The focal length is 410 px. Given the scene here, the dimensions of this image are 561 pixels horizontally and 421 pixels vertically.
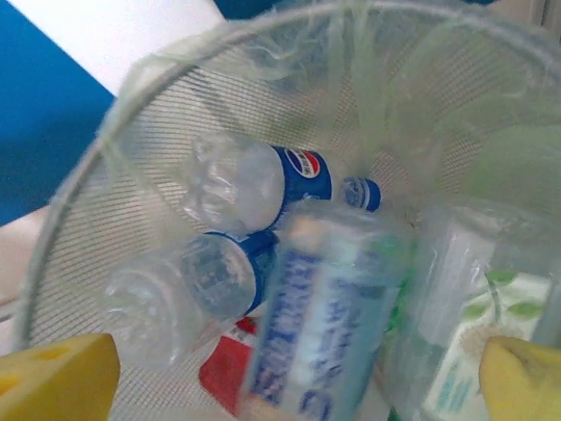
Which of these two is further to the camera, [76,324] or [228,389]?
[228,389]

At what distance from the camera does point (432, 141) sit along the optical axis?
23.7 centimetres

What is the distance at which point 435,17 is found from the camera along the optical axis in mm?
176

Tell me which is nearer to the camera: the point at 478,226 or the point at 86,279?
the point at 478,226

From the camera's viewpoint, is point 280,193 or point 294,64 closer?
point 294,64

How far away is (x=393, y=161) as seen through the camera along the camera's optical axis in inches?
10.96

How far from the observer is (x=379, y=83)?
223 millimetres

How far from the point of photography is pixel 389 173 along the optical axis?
293 mm

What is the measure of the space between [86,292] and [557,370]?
21.4 cm

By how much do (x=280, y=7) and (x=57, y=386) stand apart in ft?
0.645

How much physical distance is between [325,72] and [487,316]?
15.1 cm

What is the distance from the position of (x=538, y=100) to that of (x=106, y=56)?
1.026 ft

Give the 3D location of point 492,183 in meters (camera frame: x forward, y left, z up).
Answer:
(0.200, -0.106, 0.013)

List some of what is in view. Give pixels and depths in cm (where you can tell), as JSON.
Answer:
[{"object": "bin", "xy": [150, 95], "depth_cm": 22.9}, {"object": "blue label", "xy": [316, 334]}]

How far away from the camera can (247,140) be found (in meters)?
0.263

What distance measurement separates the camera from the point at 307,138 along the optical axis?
0.910 ft

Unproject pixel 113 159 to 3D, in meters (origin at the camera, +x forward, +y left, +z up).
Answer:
(0.230, 0.093, 0.028)

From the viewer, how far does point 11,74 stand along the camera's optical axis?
0.333 m
